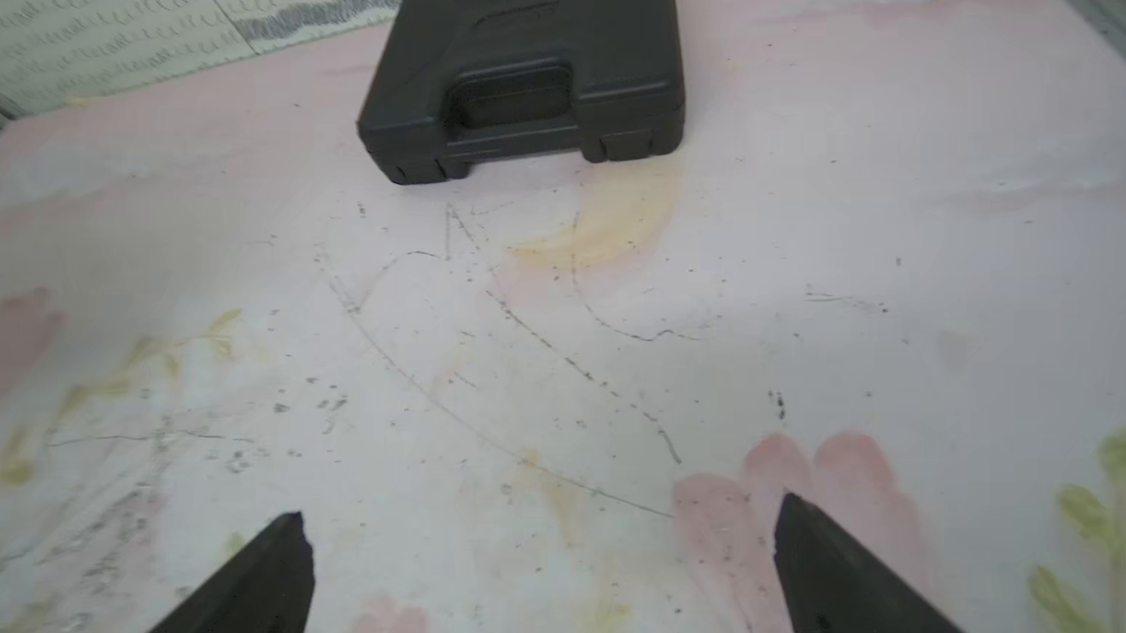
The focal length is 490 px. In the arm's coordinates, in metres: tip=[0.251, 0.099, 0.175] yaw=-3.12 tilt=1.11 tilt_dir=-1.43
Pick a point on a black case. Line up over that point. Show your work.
Black case: pixel (529, 57)
Going straight down, the gripper lands at: (627, 603)
Gap right in the picture ≈ -0.032 m
Gap up in the picture ≈ 0.295 m
Picture right, in the arm's axes = (cos(yaw), sin(yaw)) = (cos(-3.12), sin(-3.12)) = (-1.000, -0.022)
Picture up, in the arm's axes = (-sin(yaw), cos(yaw)) = (0.022, -1.000)
Move = gap right · picture right + gap up · picture up = -0.032 · (-1.000, -0.022) + 0.295 · (0.022, -1.000) = (0.038, -0.294) m
New position = tip + move = (0.251, 0.099) + (0.038, -0.294) = (0.289, -0.195) m
Distance to move = √(0.038² + (-0.294)²) = 0.296 m
Lined up before moving (within 0.02 m)? 0.296 ≥ 0.02, so no
